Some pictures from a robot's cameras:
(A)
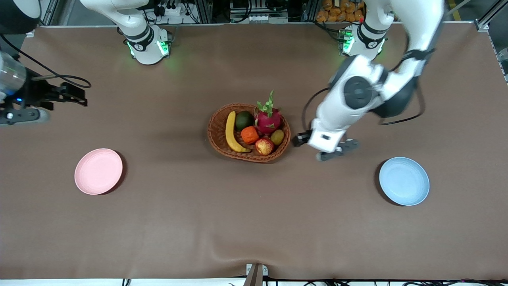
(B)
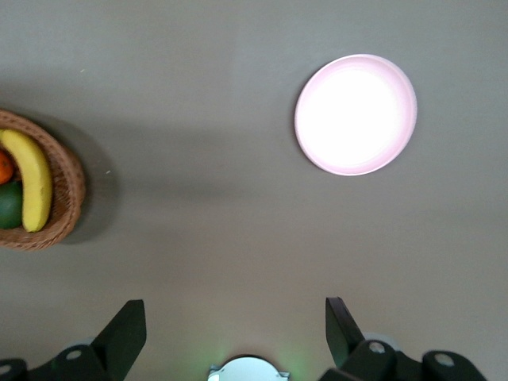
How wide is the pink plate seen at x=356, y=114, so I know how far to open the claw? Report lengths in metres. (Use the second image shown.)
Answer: 0.203m.
